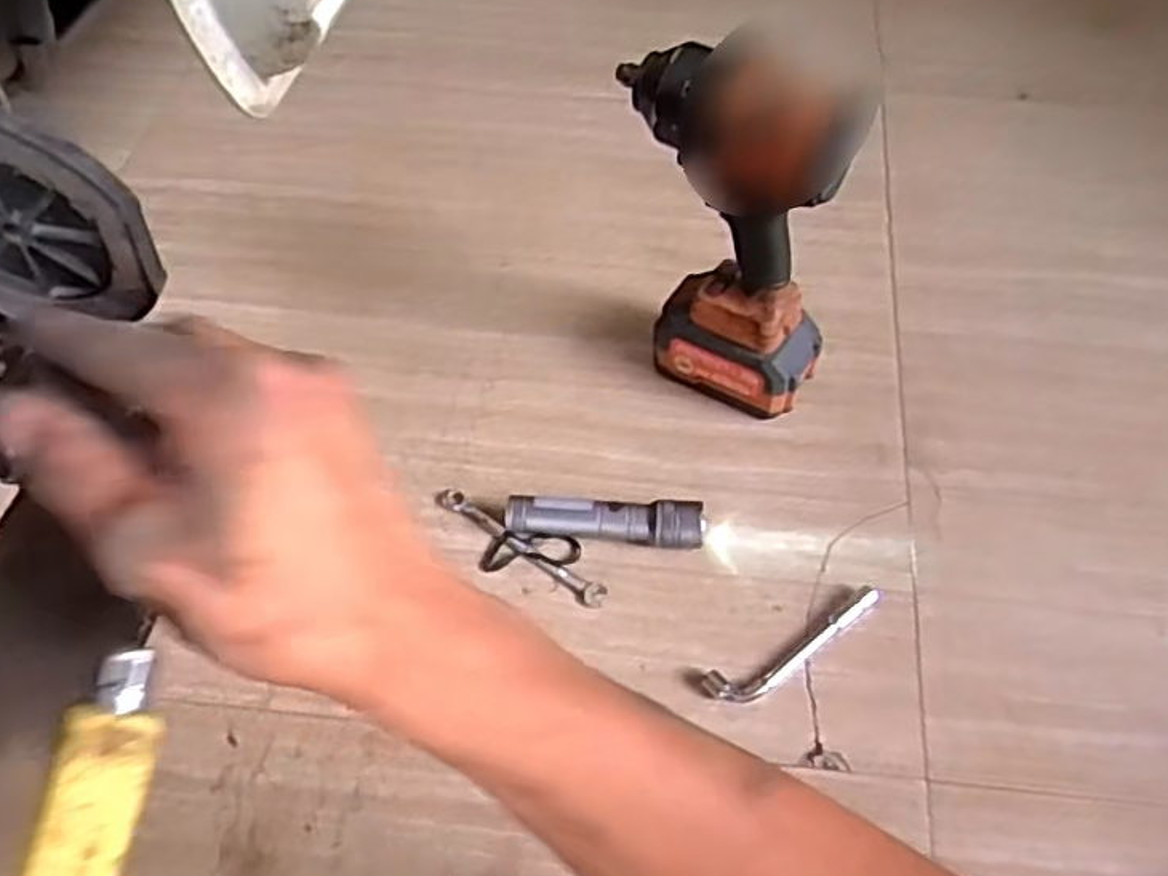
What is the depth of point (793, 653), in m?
0.682
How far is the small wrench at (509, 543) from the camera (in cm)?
74.5
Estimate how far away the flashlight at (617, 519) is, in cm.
73.4
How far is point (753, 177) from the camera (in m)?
0.688
